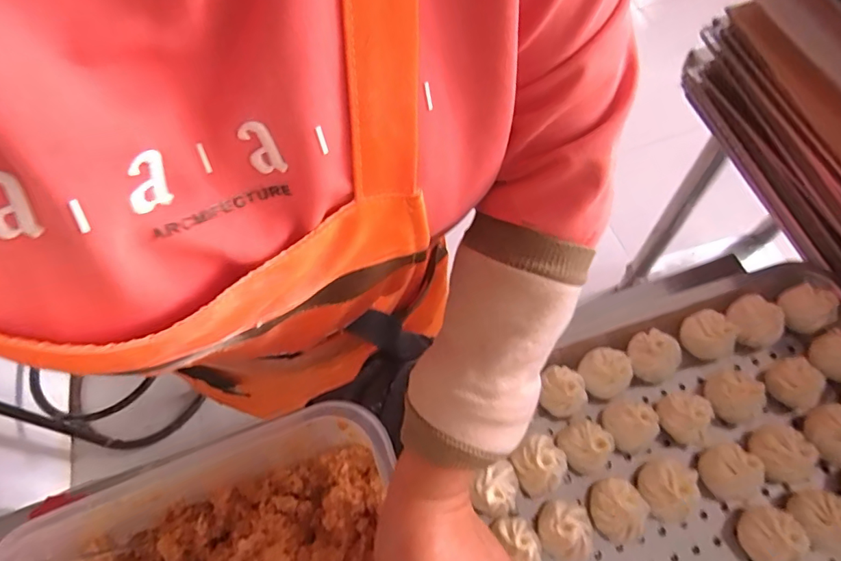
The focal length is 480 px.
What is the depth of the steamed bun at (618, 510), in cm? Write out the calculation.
Opposite edges: (618, 477), (618, 545)
True span: about 4.8 cm
Span in pixels = 545 - 477 = 68 px
Depth = focal length * true span / span in pixels = 480 * 4.8 / 68 = 33.9 cm
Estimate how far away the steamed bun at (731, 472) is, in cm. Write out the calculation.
Opposite edges: (697, 469), (764, 469)
True span: about 5.0 cm
Span in pixels = 764 - 697 = 67 px
Depth = focal length * true span / span in pixels = 480 * 5.0 / 67 = 35.8 cm
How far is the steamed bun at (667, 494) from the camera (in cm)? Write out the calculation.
Opposite edges: (667, 457), (667, 522)
True span: about 4.8 cm
Span in pixels = 522 - 457 = 65 px
Depth = focal length * true span / span in pixels = 480 * 4.8 / 65 = 35.4 cm
